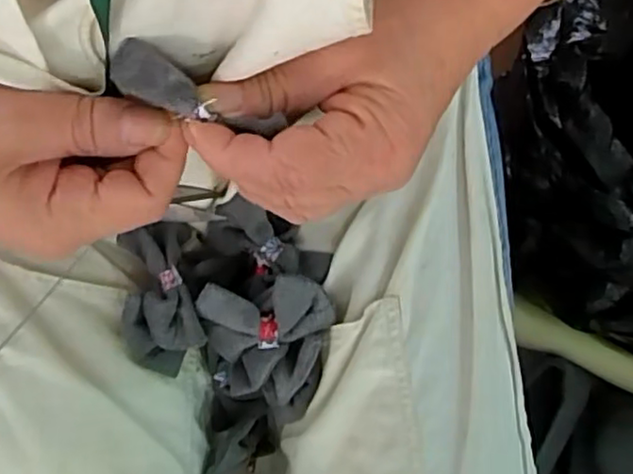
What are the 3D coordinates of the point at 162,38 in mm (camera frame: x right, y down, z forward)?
(-59, -76, 240)

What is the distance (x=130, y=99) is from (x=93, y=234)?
56 mm

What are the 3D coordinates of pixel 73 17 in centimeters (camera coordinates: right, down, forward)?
(-8.6, -7.7, 22.0)

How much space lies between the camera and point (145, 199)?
0.248 m

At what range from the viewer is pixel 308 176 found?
234 millimetres

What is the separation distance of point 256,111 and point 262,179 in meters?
0.032

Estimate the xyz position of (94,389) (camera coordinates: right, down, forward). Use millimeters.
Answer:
(-113, 78, 323)

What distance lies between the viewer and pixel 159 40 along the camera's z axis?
0.241 metres

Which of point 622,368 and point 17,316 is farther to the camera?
point 622,368

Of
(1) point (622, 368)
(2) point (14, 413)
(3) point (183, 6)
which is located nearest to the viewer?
(3) point (183, 6)

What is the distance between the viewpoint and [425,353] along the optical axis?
0.336 m

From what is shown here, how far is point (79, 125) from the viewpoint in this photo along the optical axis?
0.241 metres

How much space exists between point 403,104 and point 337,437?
0.185m

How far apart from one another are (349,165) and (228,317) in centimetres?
13.0

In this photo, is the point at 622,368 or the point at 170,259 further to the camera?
the point at 622,368

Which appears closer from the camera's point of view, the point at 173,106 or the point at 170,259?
the point at 173,106

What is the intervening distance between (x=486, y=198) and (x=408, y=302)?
0.251 feet

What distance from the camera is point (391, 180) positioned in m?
0.250

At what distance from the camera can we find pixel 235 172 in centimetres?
24.2

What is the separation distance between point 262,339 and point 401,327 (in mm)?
72

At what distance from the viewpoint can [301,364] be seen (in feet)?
1.109

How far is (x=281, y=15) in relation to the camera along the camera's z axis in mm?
203

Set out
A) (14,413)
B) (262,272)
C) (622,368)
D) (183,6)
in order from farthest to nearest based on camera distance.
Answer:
(622,368)
(262,272)
(14,413)
(183,6)
